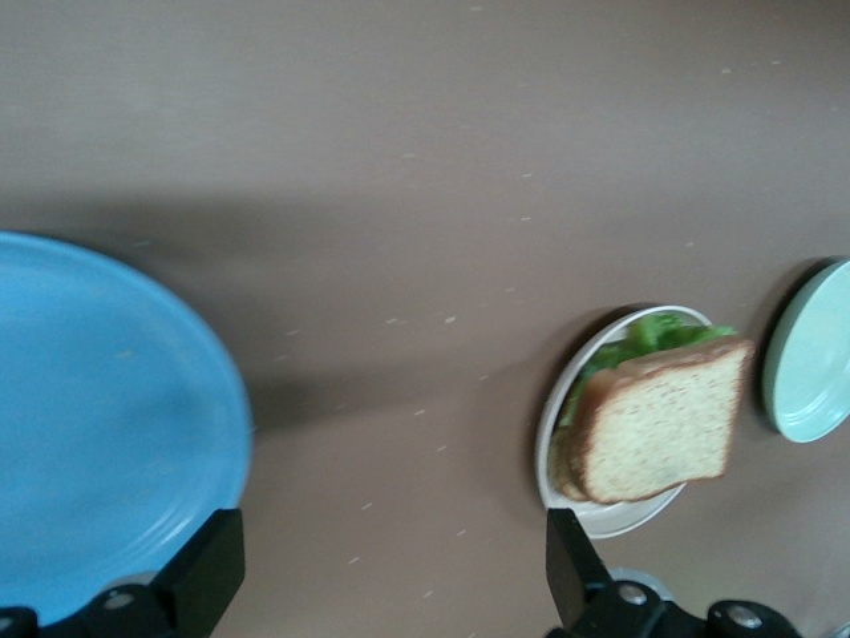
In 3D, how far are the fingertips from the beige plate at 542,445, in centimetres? 23.1 cm
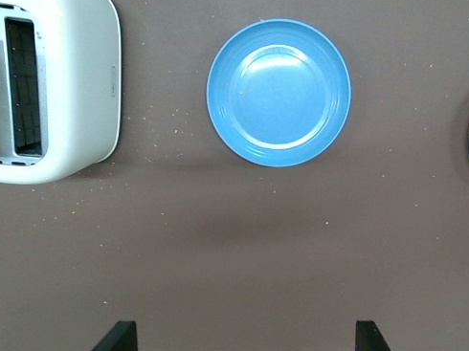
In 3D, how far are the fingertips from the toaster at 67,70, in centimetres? 32.2 cm
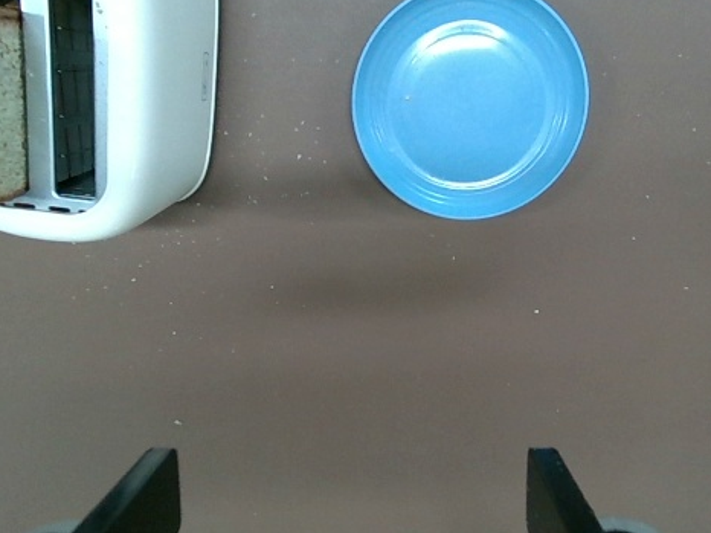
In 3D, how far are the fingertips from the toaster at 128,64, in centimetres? 29.0 cm
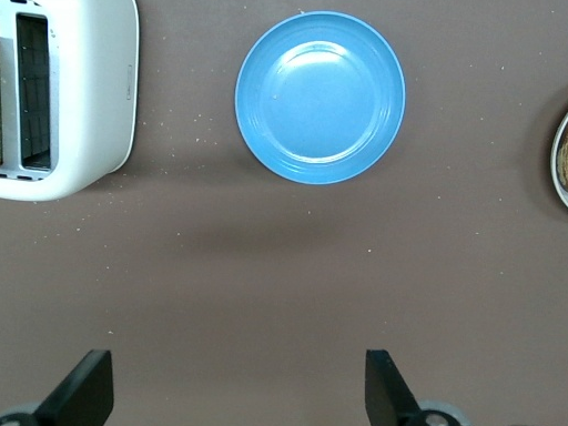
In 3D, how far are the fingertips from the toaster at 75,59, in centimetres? 29.9 cm
